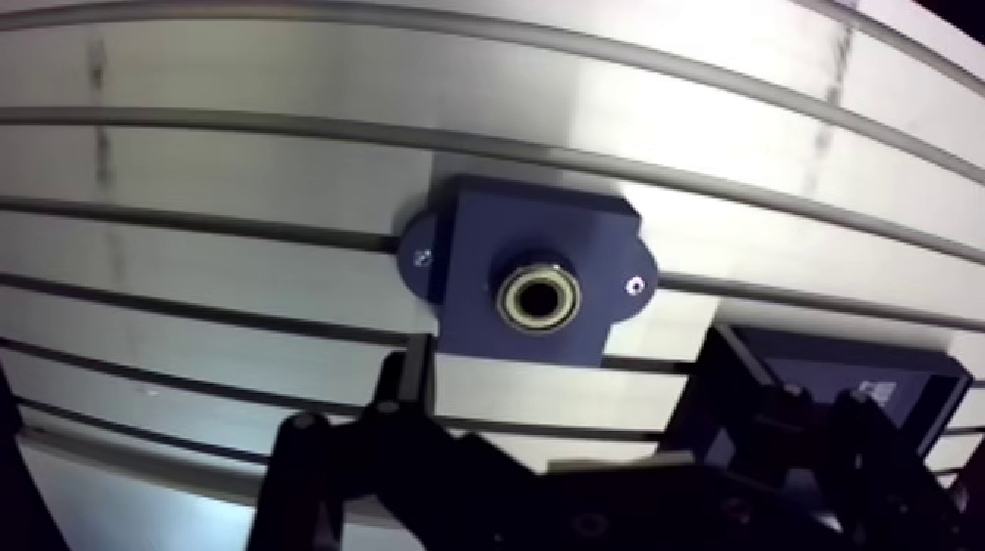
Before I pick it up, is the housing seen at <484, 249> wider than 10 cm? no
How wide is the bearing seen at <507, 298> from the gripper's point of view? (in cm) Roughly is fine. 3 cm
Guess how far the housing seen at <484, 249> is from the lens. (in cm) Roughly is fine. 23 cm
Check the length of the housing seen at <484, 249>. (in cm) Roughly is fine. 12 cm
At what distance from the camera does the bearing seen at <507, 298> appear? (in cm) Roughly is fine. 23 cm
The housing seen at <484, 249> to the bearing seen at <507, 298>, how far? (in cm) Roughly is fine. 2 cm
